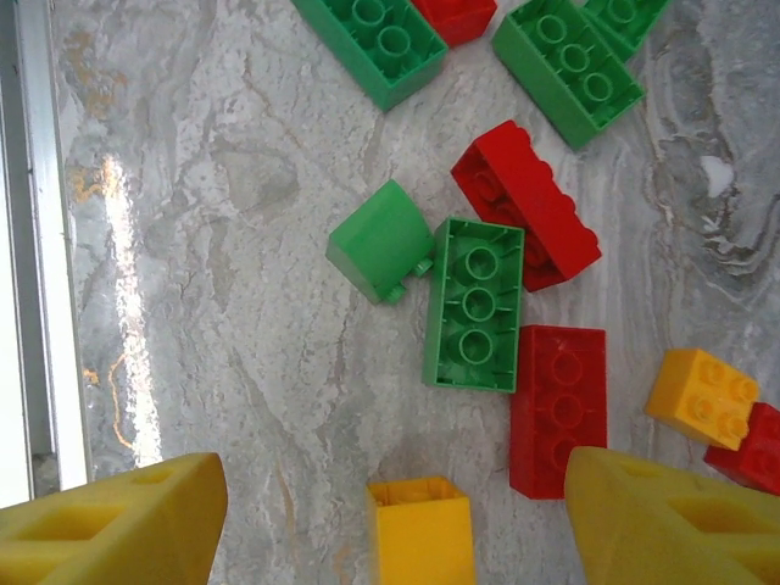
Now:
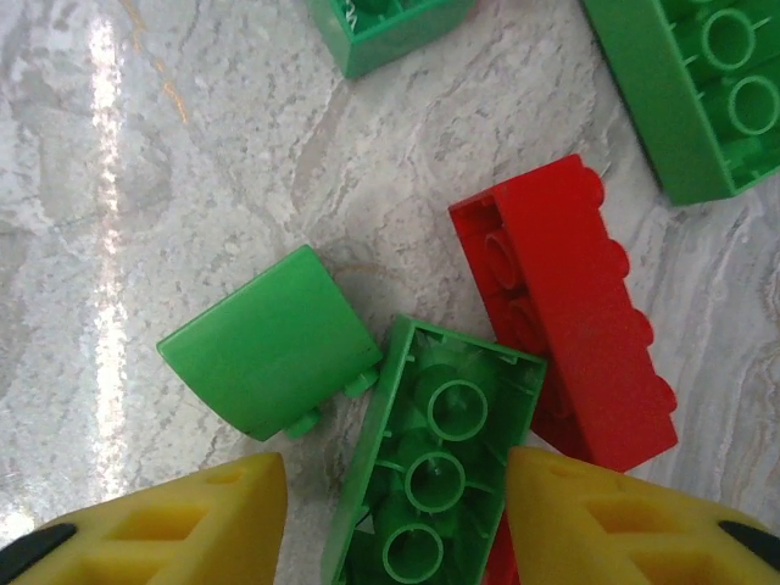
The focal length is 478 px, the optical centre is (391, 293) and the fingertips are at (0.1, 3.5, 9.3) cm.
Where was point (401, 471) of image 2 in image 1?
[458, 303]
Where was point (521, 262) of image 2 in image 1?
[496, 174]
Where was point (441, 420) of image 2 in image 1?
[474, 270]
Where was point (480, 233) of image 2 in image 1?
[471, 177]
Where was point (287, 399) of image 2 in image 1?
[392, 265]
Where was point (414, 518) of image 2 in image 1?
[472, 326]
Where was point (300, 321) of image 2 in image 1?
[394, 218]
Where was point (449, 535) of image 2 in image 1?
[493, 339]
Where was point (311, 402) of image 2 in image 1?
[402, 270]
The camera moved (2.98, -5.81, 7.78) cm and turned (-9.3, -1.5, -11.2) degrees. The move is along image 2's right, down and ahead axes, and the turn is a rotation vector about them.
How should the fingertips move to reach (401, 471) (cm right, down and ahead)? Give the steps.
Match in image 1: (458, 303)
Lens distortion: small
Corrected for the turn = (458, 303) rotated by (9.3, 1.5, 11.2) degrees = (476, 240)
Shift in y = 240 − 471 = -231 px
Pixels from centre = 240 − 293 = -53 px
Depth = (focal length × move down − pixels from centre × move ahead) ÷ shift = (478 × (-5.81) − (-53) × 7.78) ÷ (-231) = (-2777.18 − (-412.34)) ÷ (-231) = -2364.84 ÷ (-231) = 10.2 cm
Right of the camera = (x − centre x) × depth ÷ focal length = (401 − 391) × 10.2 ÷ 478 = 0.2 cm
Down from the camera = (y − centre y) × depth ÷ focal length = (471 − 293) × 10.2 ÷ 478 = 3.8 cm
From the fingertips = (right, down, depth) − fingertips = (0.2, 3.8, 10.2) − (0.1, 3.5, 9.3) = (0.1, 0.3, 0.9) cm
Between the fingers? maybe
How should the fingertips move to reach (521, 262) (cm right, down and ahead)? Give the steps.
Match in image 1: (496, 174)
Lens distortion: small
Corrected for the turn = (496, 174) rotated by (9.3, 1.5, 11.2) degrees = (545, 113)
Shift in y = 113 − 262 = -149 px
Pixels from centre = 113 − 293 = -180 px
Depth = (focal length × move down − pixels from centre × move ahead) ÷ shift = (478 × (-5.81) − (-180) × 7.78) ÷ (-149) = (-2777.18 − (-1400.4)) ÷ (-149) = -1376.78 ÷ (-149) = 9.2 cm
Right of the camera = (x − centre x) × depth ÷ focal length = (521 − 391) × 9.2 ÷ 478 = 2.5 cm
Down from the camera = (y − centre y) × depth ÷ focal length = (262 − 293) × 9.2 ÷ 478 = -0.6 cm
From the fingertips = (right, down, depth) − fingertips = (2.5, -0.6, 9.2) − (0.1, 3.5, 9.3) = (2.4, -4.1, -0.1) cm
Between the fingers? no
